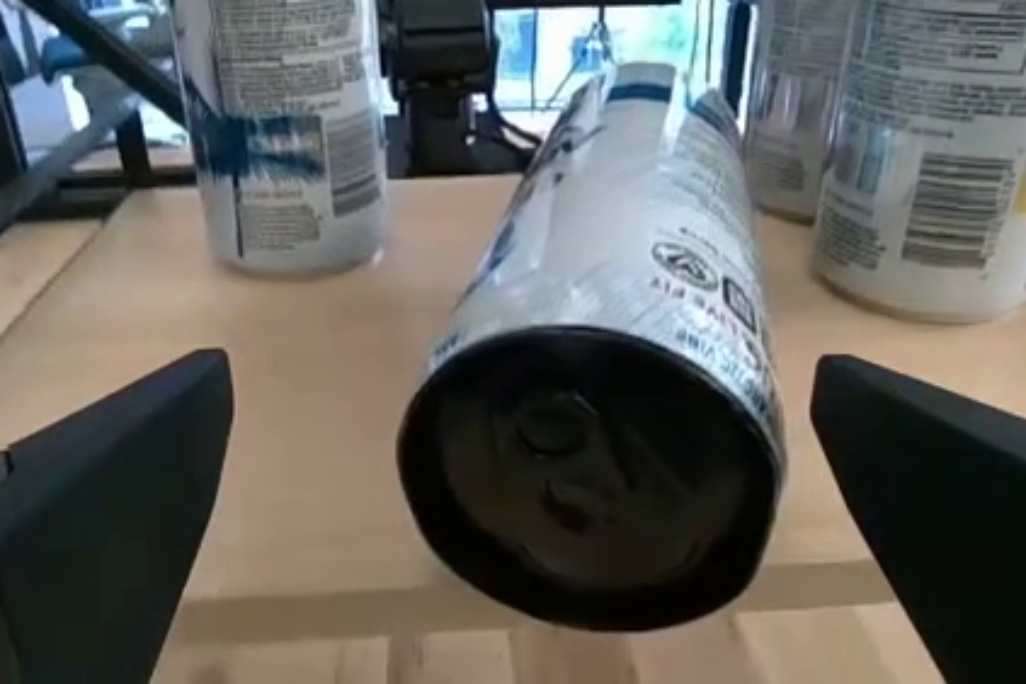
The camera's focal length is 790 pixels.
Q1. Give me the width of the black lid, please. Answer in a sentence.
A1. A grasp on the black lid requires a jaw opening of about 2.1 inches.

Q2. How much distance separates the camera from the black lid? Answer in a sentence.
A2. Looking through the camera, the black lid is about 4.6 inches away.

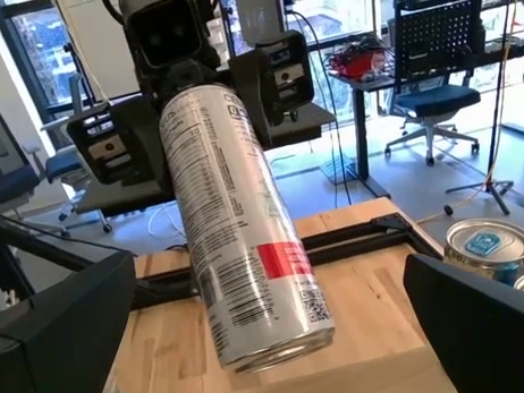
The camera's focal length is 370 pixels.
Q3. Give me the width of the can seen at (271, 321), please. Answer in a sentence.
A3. A grasp on the can seen at (271, 321) requires a jaw opening of about 2.1 inches.

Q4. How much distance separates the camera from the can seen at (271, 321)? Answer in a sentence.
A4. Looking through the camera, the can seen at (271, 321) is about 6.2 inches away.

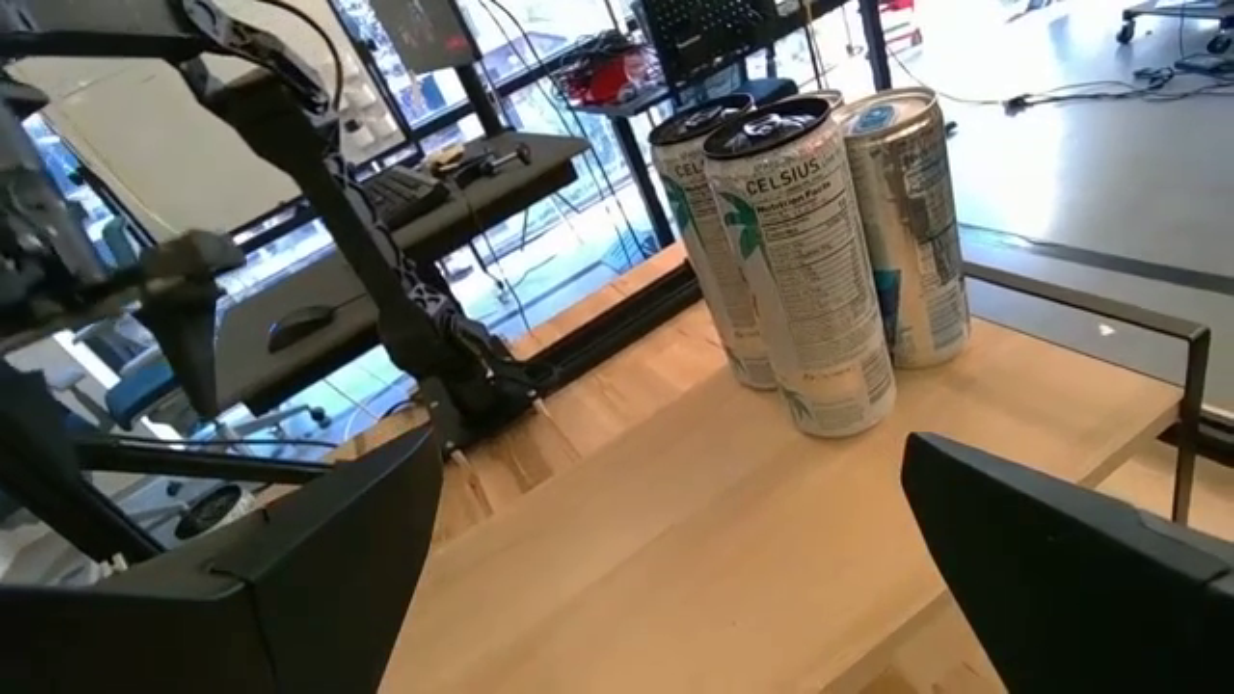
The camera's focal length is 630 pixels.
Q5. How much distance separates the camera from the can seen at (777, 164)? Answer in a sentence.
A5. Looking through the camera, the can seen at (777, 164) is about 9.3 inches away.

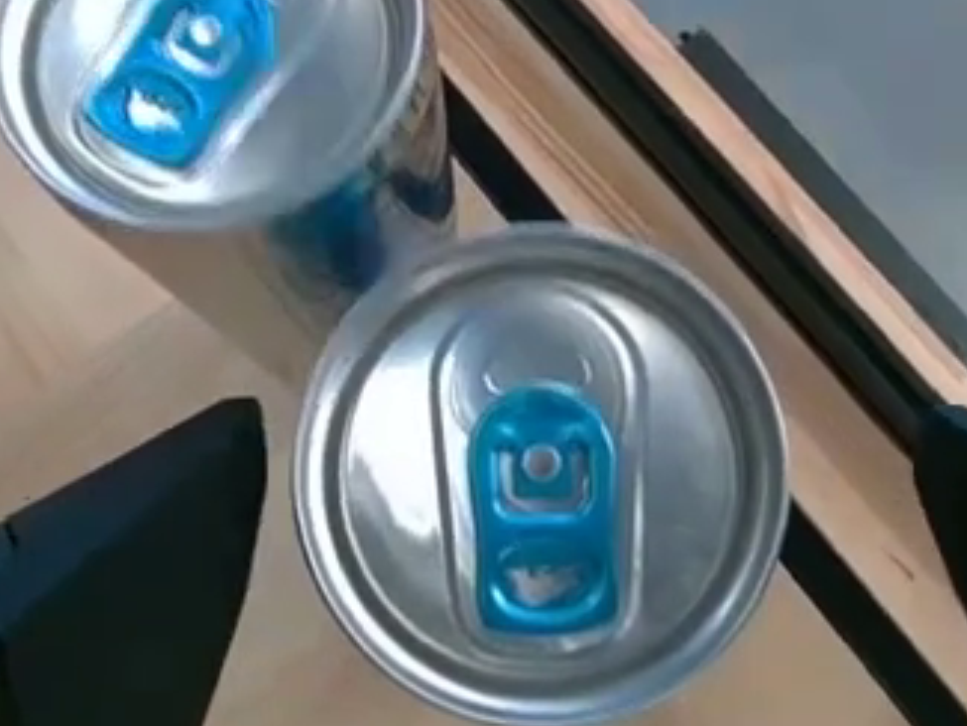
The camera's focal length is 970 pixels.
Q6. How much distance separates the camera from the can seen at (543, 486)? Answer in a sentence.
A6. Looking through the camera, the can seen at (543, 486) is about 3.9 inches away.

